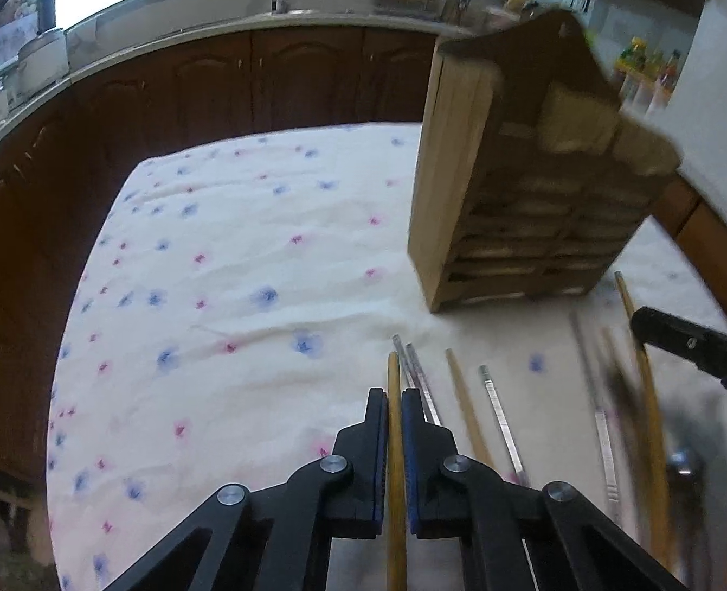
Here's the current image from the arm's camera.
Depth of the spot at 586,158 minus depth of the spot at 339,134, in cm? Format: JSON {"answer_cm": -22.0}
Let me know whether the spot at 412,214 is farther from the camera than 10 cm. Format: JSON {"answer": true}
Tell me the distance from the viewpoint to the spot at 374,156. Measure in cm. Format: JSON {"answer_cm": 31.6}
